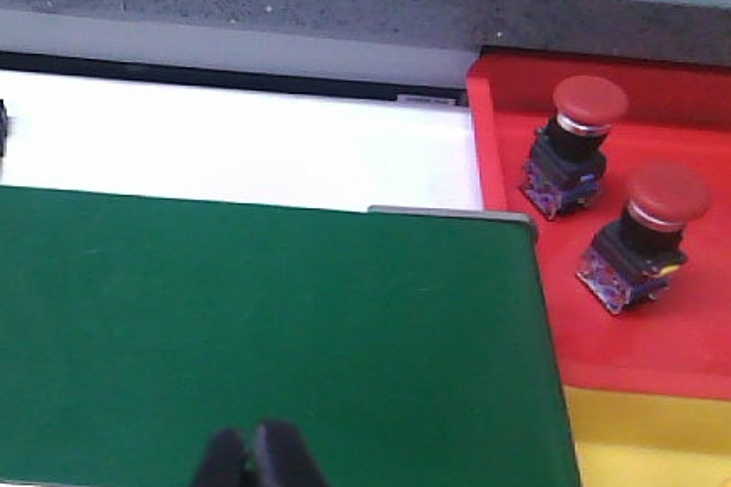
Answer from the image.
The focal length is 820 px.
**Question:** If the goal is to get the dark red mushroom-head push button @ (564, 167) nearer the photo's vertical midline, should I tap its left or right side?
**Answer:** right

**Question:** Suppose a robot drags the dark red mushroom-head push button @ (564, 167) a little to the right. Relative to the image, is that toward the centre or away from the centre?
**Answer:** away from the centre

